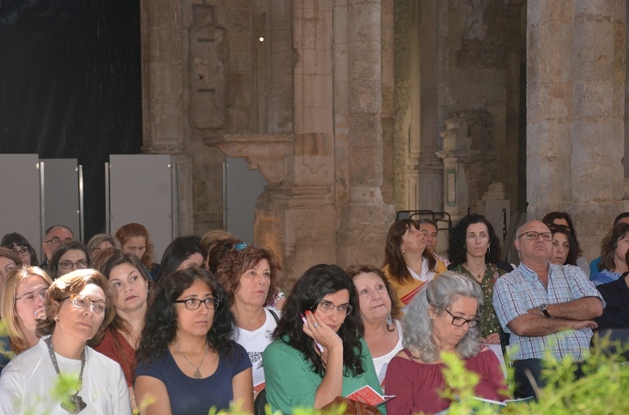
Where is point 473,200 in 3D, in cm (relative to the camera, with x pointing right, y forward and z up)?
(291, 1830, 13)

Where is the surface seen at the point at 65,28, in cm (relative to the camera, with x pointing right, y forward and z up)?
(-405, 1627, 291)

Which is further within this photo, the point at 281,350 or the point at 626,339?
the point at 626,339

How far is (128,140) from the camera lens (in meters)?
16.8

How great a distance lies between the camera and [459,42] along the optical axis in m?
19.1

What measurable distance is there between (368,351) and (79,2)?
1295cm

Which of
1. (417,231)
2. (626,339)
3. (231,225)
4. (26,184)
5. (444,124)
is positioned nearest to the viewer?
(626,339)

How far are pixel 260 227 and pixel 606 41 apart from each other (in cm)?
560

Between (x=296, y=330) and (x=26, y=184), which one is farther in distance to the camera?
(x=26, y=184)

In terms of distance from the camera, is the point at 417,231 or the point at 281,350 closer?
the point at 281,350

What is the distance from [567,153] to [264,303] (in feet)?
17.0

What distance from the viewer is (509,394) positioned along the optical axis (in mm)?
2072

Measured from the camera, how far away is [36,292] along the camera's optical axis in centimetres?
466

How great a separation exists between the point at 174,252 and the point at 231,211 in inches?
322

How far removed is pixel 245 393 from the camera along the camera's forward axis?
439 centimetres

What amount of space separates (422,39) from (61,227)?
12355 millimetres

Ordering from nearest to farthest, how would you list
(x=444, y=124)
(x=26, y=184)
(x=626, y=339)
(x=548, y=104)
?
(x=626, y=339) < (x=548, y=104) < (x=26, y=184) < (x=444, y=124)

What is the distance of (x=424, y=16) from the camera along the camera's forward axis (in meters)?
19.4

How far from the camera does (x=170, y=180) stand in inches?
526

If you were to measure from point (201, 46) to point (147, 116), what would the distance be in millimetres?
1440

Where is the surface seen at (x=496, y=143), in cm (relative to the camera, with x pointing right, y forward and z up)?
(344, 1886, 121)

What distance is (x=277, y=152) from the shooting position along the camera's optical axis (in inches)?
519

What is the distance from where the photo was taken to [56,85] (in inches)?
647
